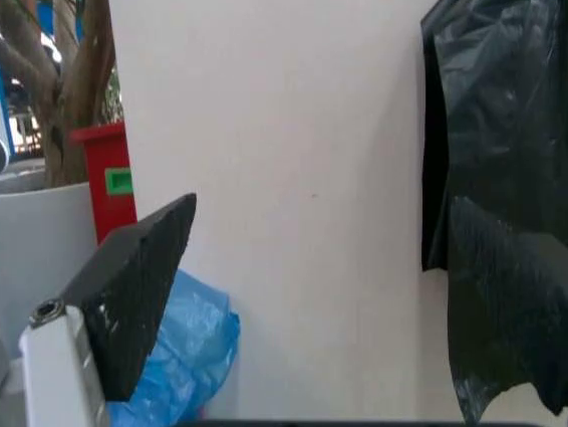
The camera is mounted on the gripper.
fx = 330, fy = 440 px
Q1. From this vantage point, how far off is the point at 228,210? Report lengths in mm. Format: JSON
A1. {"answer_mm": 481}

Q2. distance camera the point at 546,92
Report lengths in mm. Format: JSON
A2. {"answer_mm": 348}

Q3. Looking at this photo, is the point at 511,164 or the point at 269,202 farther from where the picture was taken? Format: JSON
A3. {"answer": "point at 269,202"}

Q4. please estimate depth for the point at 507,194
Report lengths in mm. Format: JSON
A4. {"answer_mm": 351}

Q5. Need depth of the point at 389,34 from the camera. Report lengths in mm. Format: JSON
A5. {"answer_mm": 416}

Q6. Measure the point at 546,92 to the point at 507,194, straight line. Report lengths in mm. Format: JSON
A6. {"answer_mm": 97}

